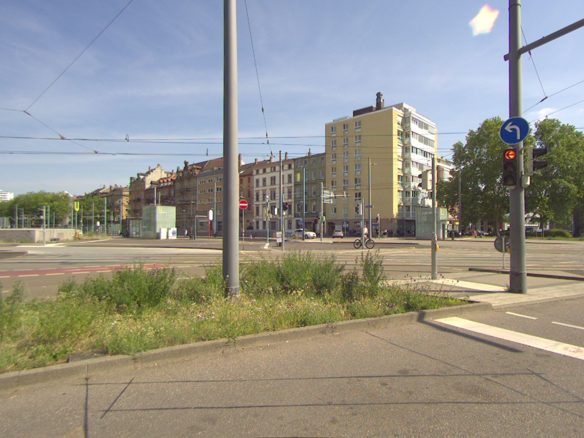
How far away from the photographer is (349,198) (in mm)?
71138

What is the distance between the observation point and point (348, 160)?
71.4 meters

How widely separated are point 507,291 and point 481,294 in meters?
0.88

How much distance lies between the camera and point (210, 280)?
305 inches

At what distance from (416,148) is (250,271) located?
225 feet

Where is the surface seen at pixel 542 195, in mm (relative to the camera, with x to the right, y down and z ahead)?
(42379, -3849, 59953)

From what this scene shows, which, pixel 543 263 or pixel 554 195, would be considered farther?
pixel 554 195

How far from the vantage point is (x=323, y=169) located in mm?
75810

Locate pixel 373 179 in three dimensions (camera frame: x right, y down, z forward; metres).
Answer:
(15.36, -7.25, 67.55)

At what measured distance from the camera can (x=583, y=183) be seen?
183ft

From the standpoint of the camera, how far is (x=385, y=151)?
216 feet

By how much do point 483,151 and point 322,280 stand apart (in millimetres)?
64414

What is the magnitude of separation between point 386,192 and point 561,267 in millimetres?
55106

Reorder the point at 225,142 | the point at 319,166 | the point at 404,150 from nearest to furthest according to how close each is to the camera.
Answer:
the point at 225,142, the point at 404,150, the point at 319,166

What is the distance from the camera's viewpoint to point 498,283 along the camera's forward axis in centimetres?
886

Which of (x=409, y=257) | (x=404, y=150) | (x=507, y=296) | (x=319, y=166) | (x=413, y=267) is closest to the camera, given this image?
(x=507, y=296)

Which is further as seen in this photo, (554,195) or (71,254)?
(554,195)

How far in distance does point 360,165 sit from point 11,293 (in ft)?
215

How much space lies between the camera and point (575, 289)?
8.10m

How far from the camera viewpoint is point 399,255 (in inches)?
691

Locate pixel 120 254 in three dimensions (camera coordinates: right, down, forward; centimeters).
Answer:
(-887, 175, 1884)

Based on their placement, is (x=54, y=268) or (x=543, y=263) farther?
(x=543, y=263)

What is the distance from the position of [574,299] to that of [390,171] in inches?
2375
